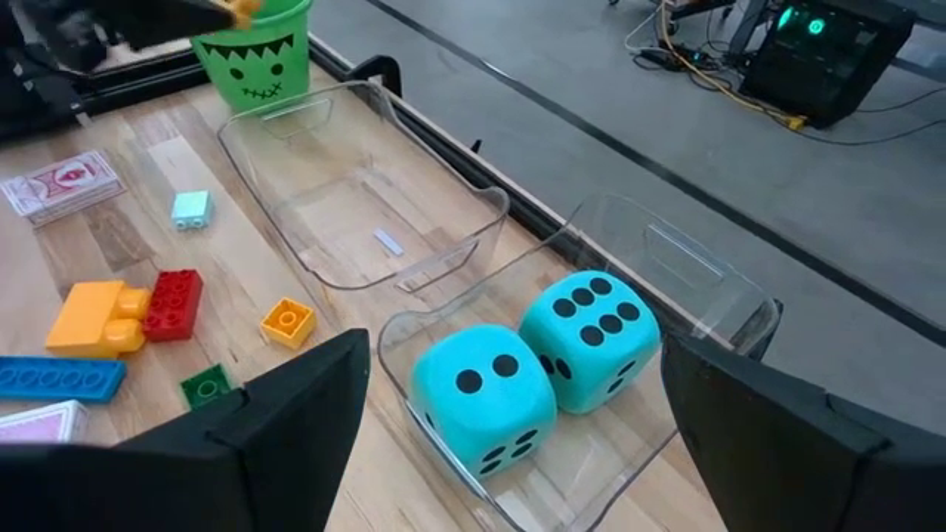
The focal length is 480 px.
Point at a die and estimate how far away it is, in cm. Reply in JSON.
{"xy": [481, 389], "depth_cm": 31.1}
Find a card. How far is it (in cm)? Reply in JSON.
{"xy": [50, 423], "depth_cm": 34.1}
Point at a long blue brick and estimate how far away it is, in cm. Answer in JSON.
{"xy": [37, 377], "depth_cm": 36.9}
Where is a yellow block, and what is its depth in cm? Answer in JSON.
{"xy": [96, 327], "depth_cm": 38.1}
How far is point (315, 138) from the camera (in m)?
0.614
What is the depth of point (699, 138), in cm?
238.8
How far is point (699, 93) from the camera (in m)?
2.680
